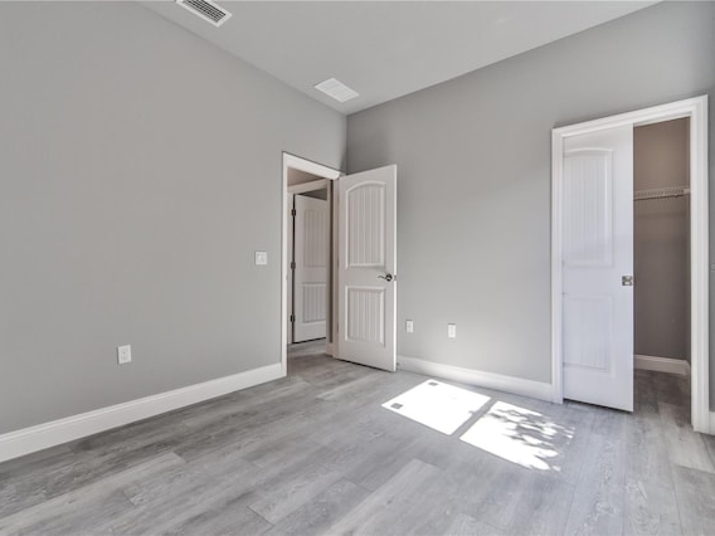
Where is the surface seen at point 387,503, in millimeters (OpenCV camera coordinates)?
(131, 1045, 1580)

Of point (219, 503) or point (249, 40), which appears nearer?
point (219, 503)

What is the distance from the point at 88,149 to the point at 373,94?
258 centimetres

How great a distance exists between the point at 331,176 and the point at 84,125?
2.31 m

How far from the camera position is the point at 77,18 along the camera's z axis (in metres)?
2.18

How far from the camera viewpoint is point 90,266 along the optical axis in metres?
2.24

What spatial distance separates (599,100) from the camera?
8.73 feet

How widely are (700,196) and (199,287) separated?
11.5 ft

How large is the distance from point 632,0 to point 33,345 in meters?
4.32

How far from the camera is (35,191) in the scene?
2.03 m

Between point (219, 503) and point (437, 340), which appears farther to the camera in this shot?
point (437, 340)

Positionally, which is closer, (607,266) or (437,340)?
(607,266)

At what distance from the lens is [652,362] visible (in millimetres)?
3699

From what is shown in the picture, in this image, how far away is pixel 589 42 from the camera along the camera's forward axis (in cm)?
268

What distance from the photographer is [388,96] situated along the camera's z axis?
3724mm

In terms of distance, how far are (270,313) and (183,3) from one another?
2.44 m

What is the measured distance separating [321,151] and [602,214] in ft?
8.74

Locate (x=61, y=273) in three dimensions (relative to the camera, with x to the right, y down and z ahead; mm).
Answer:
(-1771, 34, 2126)

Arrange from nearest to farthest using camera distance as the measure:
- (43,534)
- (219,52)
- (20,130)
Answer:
(43,534), (20,130), (219,52)

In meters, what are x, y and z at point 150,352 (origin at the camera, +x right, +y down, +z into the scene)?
(-1.47, 0.60, 2.53)

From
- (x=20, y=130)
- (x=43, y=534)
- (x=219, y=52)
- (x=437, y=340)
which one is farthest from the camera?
(x=437, y=340)

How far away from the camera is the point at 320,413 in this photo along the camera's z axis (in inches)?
102

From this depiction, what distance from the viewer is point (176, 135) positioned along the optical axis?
2.67m
